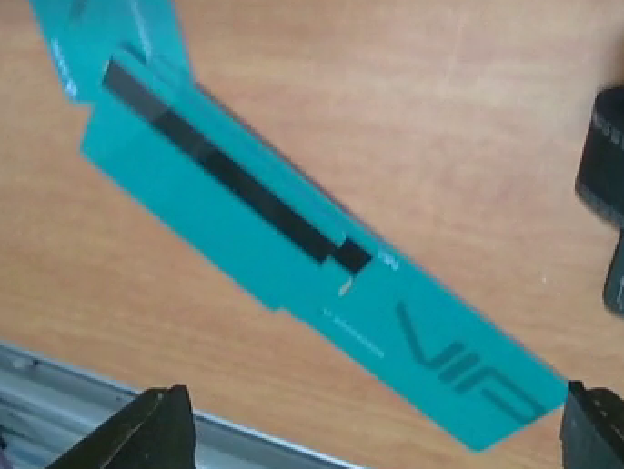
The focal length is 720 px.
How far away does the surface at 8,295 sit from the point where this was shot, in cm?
around 33.7 centimeters

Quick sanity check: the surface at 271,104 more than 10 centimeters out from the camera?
yes

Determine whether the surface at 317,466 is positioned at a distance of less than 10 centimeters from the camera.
no

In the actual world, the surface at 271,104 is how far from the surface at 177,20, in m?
around 0.033 meters

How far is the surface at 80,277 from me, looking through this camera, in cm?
around 29.7 centimeters

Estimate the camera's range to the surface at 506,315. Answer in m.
around 0.198 meters

